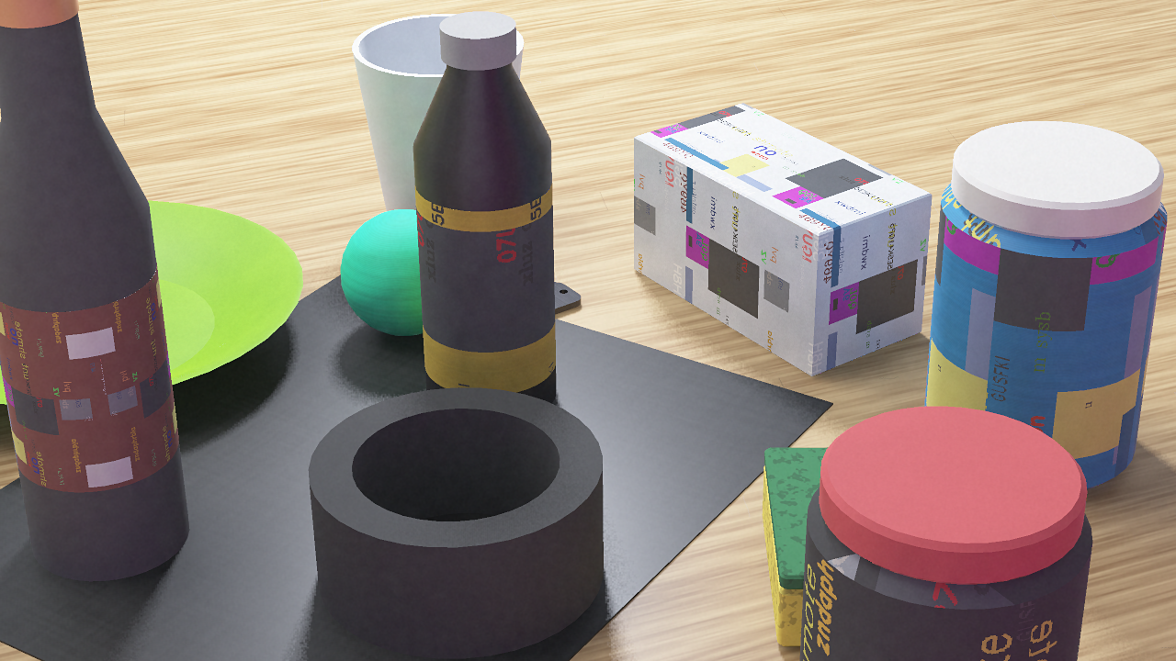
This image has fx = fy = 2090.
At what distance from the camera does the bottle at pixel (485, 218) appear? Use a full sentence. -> The bottle at pixel (485, 218) appears at a camera distance of 828 millimetres.
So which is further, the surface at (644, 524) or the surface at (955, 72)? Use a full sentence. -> Ranking the surface at (644, 524) and the surface at (955, 72) by depth, the farther comes out as the surface at (955, 72).
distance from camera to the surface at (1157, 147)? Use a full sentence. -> The surface at (1157, 147) is at a depth of 1117 millimetres.
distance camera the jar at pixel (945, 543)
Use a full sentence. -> From the viewpoint of this photo, the jar at pixel (945, 543) is 616 millimetres away.
